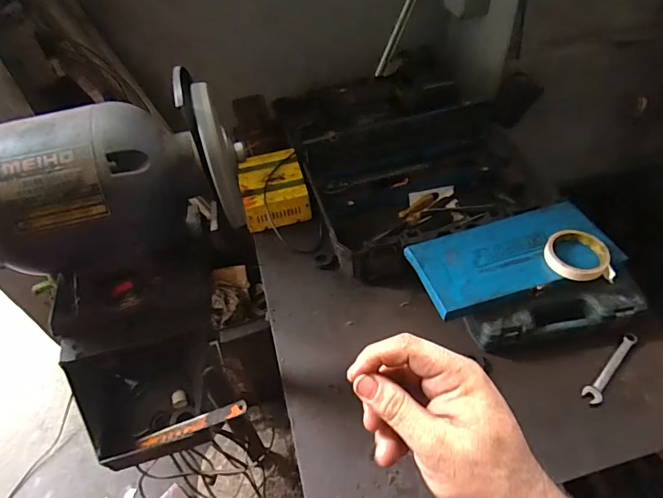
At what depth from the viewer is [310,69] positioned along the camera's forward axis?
1296mm

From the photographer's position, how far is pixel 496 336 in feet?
2.165

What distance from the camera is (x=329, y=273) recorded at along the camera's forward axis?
0.803 meters

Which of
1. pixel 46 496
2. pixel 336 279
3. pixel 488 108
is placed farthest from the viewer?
pixel 46 496

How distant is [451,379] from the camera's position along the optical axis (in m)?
0.266

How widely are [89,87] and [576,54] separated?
1188mm

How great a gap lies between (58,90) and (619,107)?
1.407 metres

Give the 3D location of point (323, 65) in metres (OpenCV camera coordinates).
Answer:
(-0.023, -0.549, 1.300)

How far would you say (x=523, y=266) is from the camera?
2.296 feet

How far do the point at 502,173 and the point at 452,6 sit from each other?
1.488ft

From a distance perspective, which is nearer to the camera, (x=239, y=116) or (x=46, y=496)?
(x=239, y=116)

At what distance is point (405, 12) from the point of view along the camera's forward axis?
1.084 m

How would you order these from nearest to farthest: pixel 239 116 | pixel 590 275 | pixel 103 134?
pixel 103 134
pixel 590 275
pixel 239 116

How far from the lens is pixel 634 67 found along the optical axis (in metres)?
1.094

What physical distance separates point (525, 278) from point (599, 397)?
7.81 inches

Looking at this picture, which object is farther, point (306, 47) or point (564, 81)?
point (306, 47)

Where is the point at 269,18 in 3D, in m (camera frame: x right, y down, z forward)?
(-0.172, -0.639, 1.203)

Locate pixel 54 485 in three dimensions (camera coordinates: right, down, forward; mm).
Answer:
(-988, 842, 1549)

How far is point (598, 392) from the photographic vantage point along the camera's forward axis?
64.4cm

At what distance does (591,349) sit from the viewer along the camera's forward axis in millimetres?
693

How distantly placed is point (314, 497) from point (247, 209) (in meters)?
0.539

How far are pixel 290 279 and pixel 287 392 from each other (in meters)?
0.199

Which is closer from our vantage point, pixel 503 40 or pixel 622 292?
pixel 622 292
